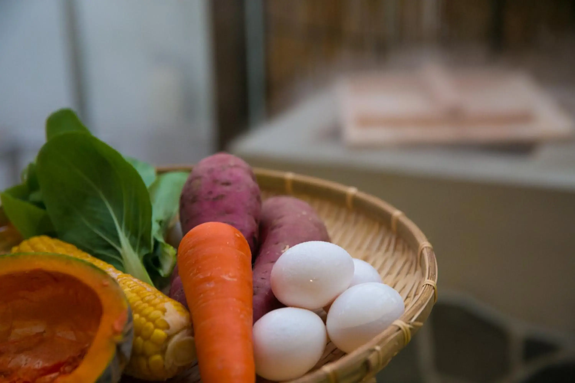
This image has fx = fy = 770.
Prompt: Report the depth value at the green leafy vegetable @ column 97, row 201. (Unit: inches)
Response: 24.4 inches.

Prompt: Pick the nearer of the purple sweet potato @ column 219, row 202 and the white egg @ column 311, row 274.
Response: The white egg.

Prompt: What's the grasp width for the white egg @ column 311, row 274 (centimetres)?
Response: 4.5 centimetres.

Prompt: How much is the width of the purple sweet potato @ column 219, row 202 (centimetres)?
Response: 6.4 centimetres.

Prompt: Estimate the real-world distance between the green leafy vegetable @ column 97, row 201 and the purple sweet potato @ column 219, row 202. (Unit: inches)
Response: 4.0 inches.

